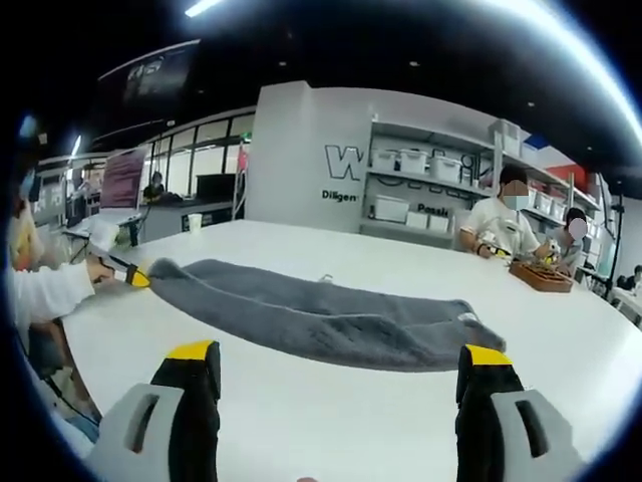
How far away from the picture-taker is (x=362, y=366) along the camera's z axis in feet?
0.840

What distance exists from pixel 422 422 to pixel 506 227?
4.426 feet

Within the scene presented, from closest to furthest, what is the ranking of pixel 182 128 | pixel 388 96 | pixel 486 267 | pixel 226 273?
pixel 226 273 < pixel 486 267 < pixel 388 96 < pixel 182 128

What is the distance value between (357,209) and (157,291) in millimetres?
2621

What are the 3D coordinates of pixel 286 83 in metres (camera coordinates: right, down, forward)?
(-0.675, -2.465, 2.383)

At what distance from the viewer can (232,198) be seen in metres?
3.005

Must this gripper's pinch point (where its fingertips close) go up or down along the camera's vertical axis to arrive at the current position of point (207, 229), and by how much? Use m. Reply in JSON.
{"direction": "up", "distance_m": 0.160}

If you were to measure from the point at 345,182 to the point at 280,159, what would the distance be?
38.52 inches

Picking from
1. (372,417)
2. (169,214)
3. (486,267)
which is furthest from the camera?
(169,214)

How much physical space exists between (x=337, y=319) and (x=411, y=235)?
2506 mm

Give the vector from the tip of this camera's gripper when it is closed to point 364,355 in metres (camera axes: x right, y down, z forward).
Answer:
(0.034, 0.092, 0.140)

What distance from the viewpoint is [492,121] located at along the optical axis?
2029 millimetres

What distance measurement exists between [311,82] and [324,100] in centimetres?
40.9

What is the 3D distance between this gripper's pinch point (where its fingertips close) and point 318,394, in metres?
0.140

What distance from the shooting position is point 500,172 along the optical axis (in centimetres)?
168.7

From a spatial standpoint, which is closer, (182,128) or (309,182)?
(309,182)

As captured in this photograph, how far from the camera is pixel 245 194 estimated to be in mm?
2764

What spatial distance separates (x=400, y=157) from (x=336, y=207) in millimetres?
1147

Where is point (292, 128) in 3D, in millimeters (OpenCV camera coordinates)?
(-551, -1703, 2578)

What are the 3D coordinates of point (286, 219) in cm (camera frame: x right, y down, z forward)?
(-64.9, -43.6, 296.1)

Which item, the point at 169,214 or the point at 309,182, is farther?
the point at 309,182

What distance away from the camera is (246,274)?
1.554ft

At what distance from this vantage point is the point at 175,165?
12.401 feet

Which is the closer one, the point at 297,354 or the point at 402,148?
the point at 297,354

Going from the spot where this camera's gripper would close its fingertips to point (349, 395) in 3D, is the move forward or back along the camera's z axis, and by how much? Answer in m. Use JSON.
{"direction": "forward", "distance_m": 0.081}

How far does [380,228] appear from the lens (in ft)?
8.782

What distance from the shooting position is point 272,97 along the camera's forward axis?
96.91 inches
